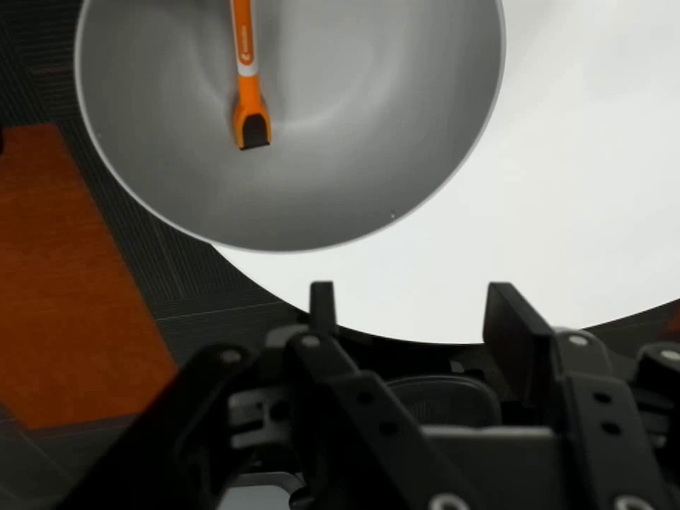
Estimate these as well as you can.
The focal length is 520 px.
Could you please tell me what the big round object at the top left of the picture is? A grey bowl
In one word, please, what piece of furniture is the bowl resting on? Table
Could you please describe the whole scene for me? A large grey bowl holding an orange tool with a dark tip sits on a round white table. Black gripper fingers reach in from the bottom of the view. Below the table there is a dark floor, with a flat orange-brown surface on the left.
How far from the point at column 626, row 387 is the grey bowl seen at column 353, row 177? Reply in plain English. The distance from the grey bowl seen at column 353, row 177 to the point at column 626, row 387 is 23 centimetres.
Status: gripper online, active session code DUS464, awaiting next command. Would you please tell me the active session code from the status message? The active session code is DUS464.
